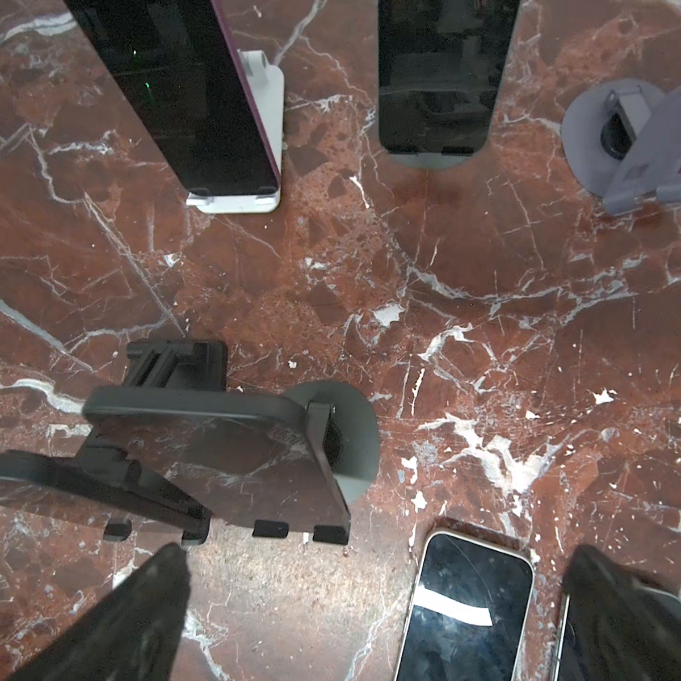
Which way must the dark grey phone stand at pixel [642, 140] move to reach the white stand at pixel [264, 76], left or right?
left
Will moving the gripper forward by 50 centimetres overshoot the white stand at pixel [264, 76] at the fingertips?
yes
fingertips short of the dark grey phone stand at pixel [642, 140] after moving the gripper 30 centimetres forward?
no
